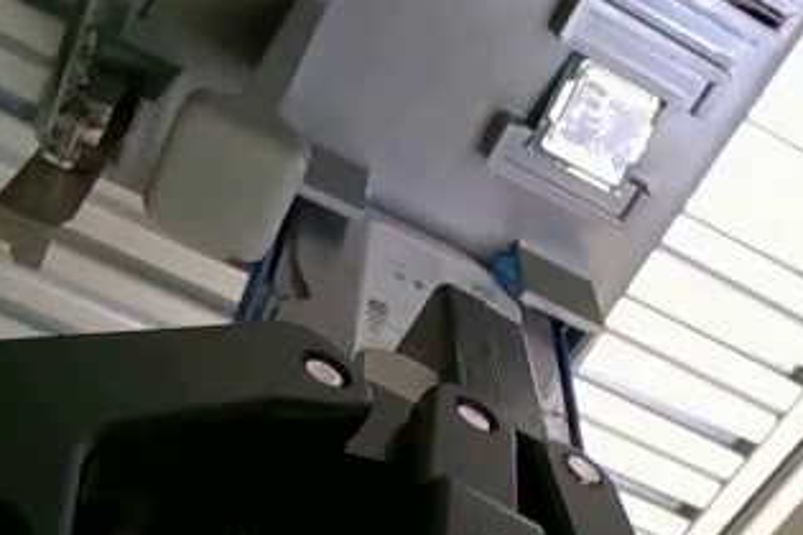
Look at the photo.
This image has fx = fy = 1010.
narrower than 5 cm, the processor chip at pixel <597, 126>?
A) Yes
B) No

A) Yes

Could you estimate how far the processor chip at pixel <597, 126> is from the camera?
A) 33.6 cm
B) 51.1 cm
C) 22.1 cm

A) 33.6 cm

